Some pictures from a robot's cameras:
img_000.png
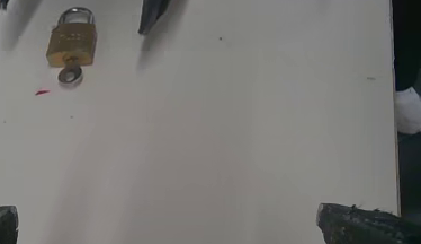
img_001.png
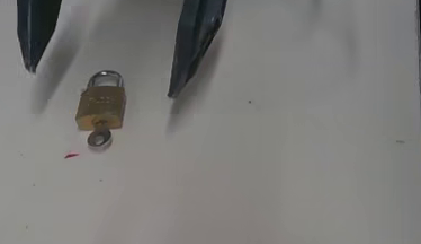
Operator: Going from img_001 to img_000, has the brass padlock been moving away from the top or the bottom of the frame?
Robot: the bottom
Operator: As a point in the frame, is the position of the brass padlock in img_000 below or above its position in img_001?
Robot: above
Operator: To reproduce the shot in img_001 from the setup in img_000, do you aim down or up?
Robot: up
